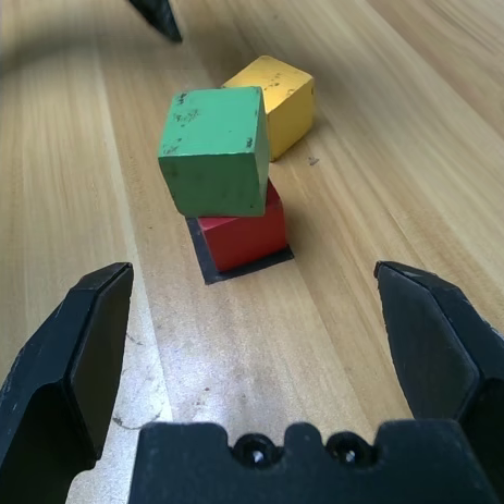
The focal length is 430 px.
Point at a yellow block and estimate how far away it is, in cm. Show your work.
Location: (280, 100)
Endpoints: (255, 60), (303, 136)
Size in the image = sqrt((303 - 255)^2 + (136 - 60)^2) = 90 px
Physical size: about 5.4 cm
Depth = focal length * physical size / size in the image = 430 * 5.4 / 90 = 25.8 cm
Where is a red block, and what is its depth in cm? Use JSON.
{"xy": [242, 234], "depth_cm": 21.0}
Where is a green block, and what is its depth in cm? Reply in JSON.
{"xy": [212, 149], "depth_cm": 17.0}
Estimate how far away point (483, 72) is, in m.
0.273
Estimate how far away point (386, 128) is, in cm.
26.2
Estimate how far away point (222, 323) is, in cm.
21.1
